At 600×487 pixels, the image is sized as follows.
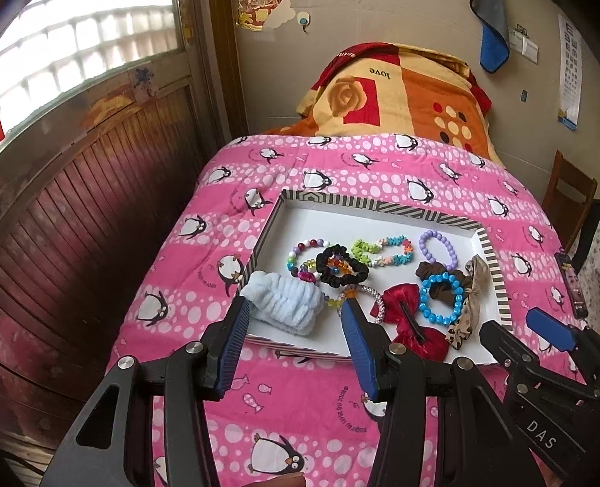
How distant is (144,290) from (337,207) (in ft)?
1.009

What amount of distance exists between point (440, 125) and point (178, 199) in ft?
2.283

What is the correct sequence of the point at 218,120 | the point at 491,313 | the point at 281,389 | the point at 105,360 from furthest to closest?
the point at 218,120 → the point at 105,360 → the point at 491,313 → the point at 281,389

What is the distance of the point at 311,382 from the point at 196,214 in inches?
11.87

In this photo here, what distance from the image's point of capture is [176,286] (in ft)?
0.914

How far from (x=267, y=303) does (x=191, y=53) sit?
0.638 metres

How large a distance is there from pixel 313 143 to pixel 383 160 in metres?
0.153

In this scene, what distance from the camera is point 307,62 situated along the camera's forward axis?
0.582 meters

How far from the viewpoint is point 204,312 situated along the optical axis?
259 millimetres

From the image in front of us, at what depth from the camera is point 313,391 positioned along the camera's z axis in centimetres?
20.2

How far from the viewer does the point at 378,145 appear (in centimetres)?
45.8

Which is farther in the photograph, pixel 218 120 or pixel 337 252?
pixel 218 120

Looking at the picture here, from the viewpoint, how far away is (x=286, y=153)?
0.473 m

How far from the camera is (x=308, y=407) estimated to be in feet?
0.626

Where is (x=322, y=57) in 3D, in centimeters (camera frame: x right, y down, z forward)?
(7.4, -56.8, 56.1)

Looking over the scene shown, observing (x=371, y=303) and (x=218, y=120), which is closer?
(x=371, y=303)

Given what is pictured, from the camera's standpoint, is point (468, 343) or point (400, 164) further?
point (400, 164)

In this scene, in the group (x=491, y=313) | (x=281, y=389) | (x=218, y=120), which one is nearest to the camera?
(x=281, y=389)

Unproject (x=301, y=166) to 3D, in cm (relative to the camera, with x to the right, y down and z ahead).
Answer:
(0.4, -14.9, 44.4)

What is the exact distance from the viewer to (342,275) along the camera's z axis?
287 mm

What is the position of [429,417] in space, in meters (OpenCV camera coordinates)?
(0.135, 0.178, 0.169)

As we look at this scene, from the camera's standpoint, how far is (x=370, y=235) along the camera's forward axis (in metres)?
0.333

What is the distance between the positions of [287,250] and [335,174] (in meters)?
0.190
